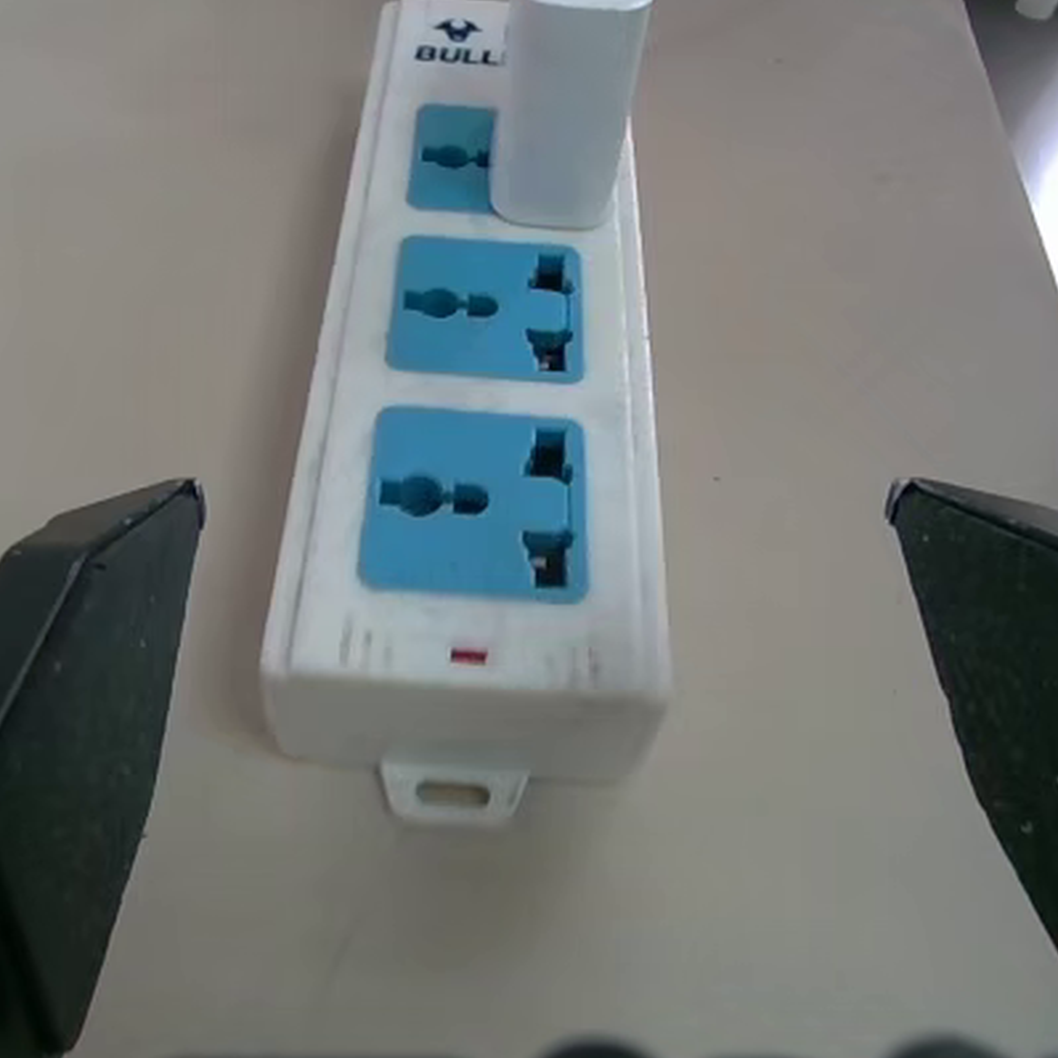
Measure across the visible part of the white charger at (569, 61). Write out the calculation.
True size ≈ 2.1 cm
Opposite edges: (507, 55), (637, 68)
Apparent size = √((637 - 507)² + (68 - 55)²) = 131 px
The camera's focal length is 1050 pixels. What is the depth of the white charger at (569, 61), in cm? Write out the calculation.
Distance from the camera = focal length × true size / apparent size = 1050 × 2.1 / 131 = 16.8 cm
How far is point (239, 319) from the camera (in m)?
0.229
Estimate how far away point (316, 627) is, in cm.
14.4
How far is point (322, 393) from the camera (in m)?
0.170
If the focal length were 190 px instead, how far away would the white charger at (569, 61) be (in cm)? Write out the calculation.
Distance from the camera = focal length × true size / apparent size = 190 × 2.1 / 131 = 3.0 cm
